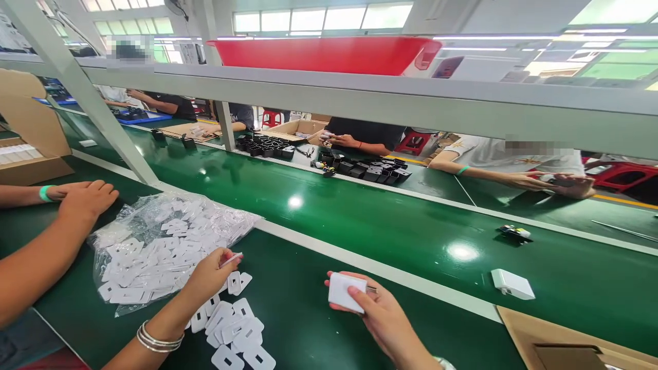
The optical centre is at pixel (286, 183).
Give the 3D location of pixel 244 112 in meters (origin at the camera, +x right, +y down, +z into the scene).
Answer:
(-0.308, -0.689, 1.256)

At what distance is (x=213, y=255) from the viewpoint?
312 millimetres

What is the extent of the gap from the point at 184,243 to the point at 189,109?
1895 mm

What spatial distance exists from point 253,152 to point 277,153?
4.92 inches

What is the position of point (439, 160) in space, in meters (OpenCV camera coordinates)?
(0.866, -0.171, 0.968)

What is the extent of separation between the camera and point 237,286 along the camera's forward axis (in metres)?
0.34

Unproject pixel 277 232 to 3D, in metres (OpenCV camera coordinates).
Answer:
(-0.024, 0.182, 0.478)

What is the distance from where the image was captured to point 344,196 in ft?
2.15

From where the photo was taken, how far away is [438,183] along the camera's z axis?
839 mm

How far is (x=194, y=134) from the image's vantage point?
3.147ft

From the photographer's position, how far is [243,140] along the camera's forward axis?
985 mm

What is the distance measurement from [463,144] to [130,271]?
1.54 meters

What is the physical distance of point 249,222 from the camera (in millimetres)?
473

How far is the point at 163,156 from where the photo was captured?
6.622 feet

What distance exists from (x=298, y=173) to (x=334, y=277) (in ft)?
2.05

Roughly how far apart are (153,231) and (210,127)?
0.79 m

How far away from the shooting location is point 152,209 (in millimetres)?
518
